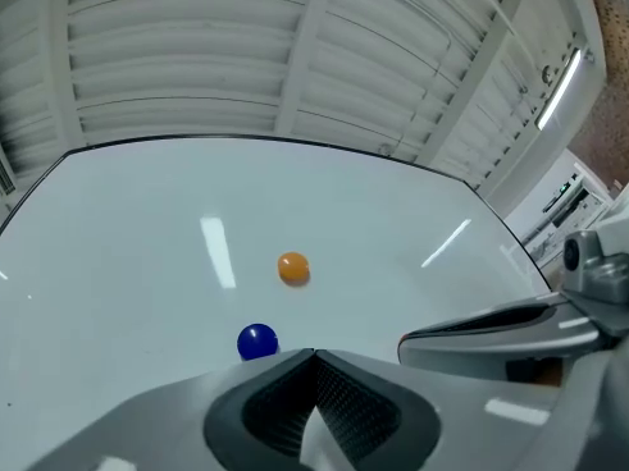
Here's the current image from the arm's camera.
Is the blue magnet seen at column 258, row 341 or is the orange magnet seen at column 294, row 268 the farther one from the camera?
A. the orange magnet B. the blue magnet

A

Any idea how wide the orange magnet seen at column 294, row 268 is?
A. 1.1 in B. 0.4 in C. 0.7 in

A

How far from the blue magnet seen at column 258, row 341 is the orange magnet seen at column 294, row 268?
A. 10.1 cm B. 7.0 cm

B

